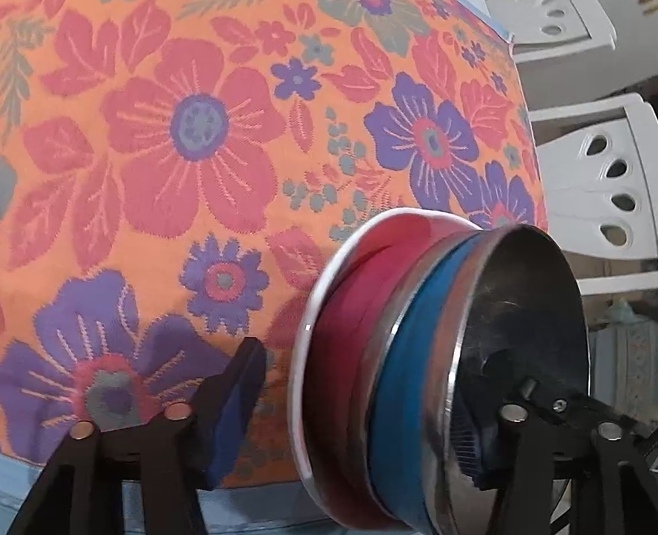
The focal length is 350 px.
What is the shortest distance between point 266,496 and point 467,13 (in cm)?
50.6

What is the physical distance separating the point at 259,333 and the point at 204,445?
0.284 feet

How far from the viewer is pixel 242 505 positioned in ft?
0.444

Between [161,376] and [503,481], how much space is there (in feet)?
0.427

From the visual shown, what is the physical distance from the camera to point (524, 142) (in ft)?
0.996

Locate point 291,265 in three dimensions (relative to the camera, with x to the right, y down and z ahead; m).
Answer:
(-0.018, -0.001, 0.168)

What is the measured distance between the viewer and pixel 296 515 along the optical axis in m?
0.148

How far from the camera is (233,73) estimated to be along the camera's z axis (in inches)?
6.48

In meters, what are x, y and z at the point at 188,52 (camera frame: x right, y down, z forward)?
(-0.079, -0.116, 0.153)

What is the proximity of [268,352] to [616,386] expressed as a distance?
6.137ft

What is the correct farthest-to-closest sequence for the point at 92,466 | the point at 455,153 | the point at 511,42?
the point at 511,42 > the point at 455,153 > the point at 92,466

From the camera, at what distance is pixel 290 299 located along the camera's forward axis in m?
0.166

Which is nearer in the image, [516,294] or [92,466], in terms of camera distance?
[92,466]

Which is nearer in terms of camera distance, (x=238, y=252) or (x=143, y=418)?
(x=143, y=418)

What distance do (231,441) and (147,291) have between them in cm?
8.0

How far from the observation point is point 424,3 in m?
0.272

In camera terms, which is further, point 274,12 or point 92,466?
point 274,12

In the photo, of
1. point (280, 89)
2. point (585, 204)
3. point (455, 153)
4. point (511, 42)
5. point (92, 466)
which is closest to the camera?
point (92, 466)

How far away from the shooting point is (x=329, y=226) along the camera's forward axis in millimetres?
182

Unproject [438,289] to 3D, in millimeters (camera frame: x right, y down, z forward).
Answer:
(28, 6, 88)

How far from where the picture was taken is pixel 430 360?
0.250 feet

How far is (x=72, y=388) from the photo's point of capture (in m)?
0.108

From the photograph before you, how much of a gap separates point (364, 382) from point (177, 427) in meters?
0.050
